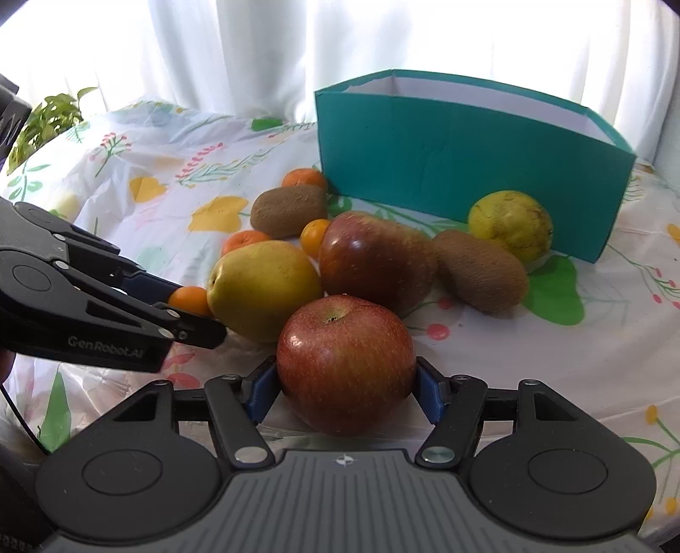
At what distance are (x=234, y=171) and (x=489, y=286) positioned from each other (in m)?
0.349

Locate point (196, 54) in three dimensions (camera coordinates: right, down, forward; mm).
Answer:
(-270, -423, 418)

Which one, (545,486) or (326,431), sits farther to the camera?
(326,431)

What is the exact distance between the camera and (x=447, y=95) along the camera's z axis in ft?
1.187

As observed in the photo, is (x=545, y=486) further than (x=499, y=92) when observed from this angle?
No

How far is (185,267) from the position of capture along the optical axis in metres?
0.245

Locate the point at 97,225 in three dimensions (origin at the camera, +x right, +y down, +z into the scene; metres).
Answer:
(-0.310, -0.076, 0.304)

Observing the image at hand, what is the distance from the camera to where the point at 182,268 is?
245 mm

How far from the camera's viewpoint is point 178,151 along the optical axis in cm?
45.8

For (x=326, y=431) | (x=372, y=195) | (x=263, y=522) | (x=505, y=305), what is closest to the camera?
(x=263, y=522)

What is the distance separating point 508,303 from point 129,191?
46.5cm

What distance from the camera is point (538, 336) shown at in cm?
17.7

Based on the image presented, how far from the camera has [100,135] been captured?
367 millimetres

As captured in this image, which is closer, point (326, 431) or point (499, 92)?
point (326, 431)

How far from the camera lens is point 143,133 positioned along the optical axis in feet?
1.402

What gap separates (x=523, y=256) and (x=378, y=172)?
0.492 ft

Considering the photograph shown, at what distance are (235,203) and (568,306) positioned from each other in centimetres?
32.6

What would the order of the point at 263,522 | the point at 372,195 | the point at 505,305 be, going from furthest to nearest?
the point at 372,195, the point at 505,305, the point at 263,522

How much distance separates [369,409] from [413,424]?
6.1cm

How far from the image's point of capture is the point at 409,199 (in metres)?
0.281

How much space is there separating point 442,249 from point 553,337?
0.098 meters

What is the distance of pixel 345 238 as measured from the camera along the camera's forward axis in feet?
0.527

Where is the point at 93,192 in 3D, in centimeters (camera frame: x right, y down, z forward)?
(-34.5, -12.8, 32.0)
